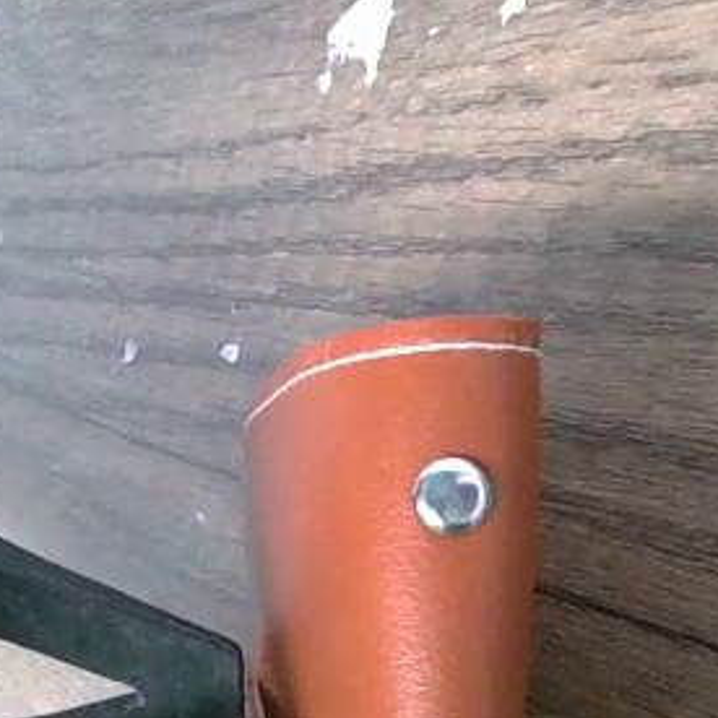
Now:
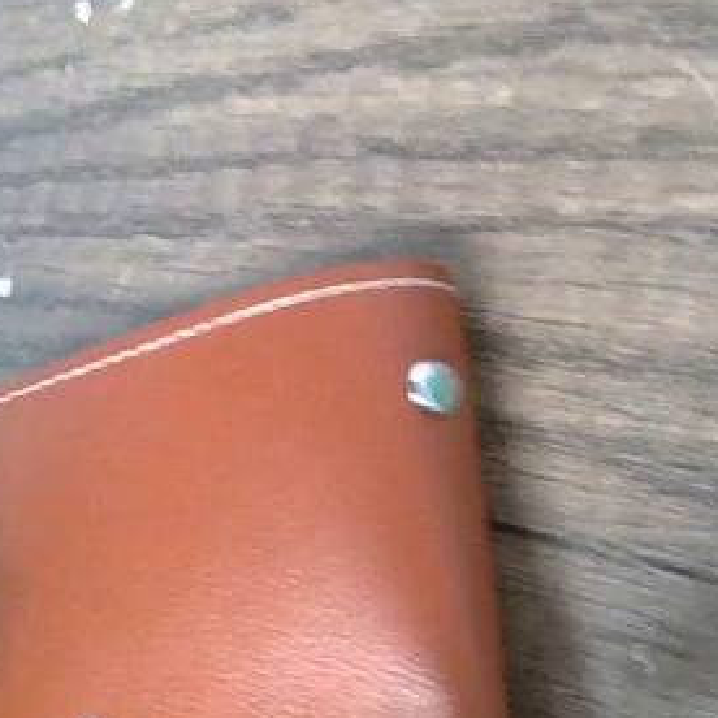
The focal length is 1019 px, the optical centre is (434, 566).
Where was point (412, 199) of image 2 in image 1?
[671, 301]
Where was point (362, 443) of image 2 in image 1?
moved
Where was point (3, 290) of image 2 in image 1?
[231, 355]
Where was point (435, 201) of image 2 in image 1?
[698, 306]
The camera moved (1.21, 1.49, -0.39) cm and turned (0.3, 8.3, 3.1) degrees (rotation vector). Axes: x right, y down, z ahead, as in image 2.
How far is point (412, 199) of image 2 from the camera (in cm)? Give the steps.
Match in image 1: (671, 301)
Lens distortion: small
With the camera's turn undone = (671, 301) rotated by (-0.3, -8.3, -3.1) degrees = (505, 304)
Disparity in y = 304 − 199 = 105 px
Pixels from centre = 304 − 566 = -262 px
Depth = (focal length × move down − pixels from centre × move ahead) / disparity = (1019 × 1.49 − (-262) × (-0.39)) / 105 = (1518.31 − 102.18) / 105 = 1416.13 / 105 = 13.5 cm
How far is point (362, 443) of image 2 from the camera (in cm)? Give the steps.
Match in image 1: it moved, so can't triangulate
Depth ≈ 11.5 cm
